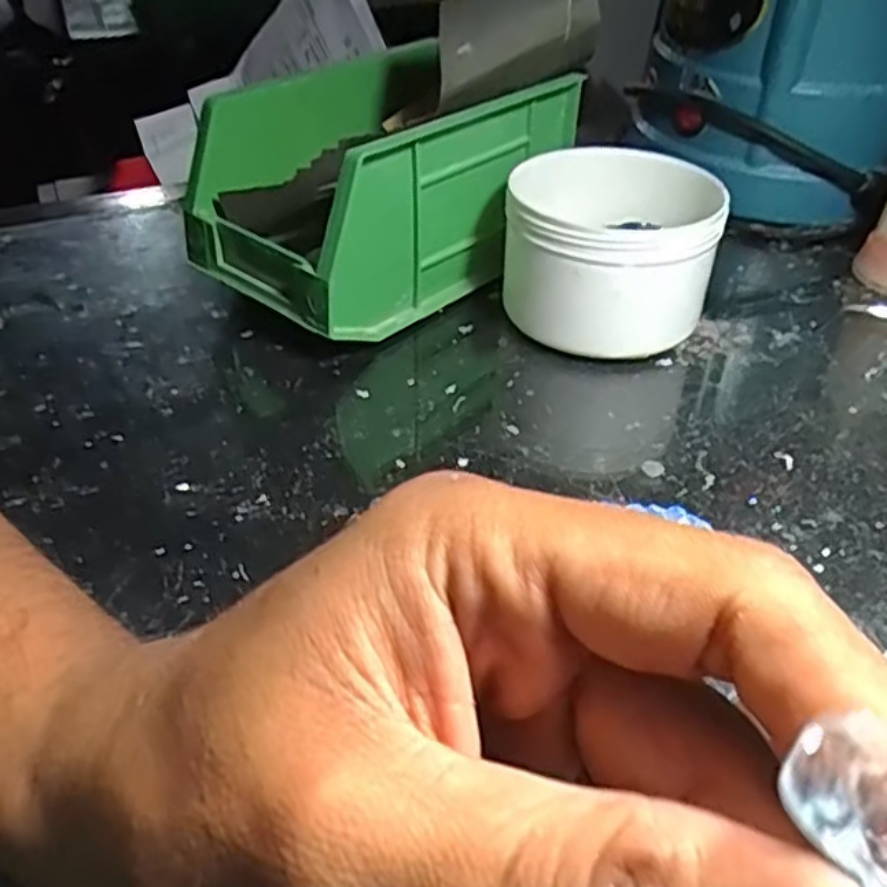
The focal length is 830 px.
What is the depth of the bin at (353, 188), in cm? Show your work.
Edge pixels: (194, 146), (571, 146)
Physical size ≈ 18.2 cm
Apparent size = 571 - 194 = 377 px
Distance from the camera = focal length * physical size / apparent size = 830 * 18.2 / 377 = 40.1 cm
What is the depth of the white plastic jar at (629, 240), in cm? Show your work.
Edge pixels: (505, 221), (727, 221)
Physical size ≈ 9.9 cm
Apparent size = 727 - 505 = 222 px
Distance from the camera = focal length * physical size / apparent size = 830 * 9.9 / 222 = 37.0 cm
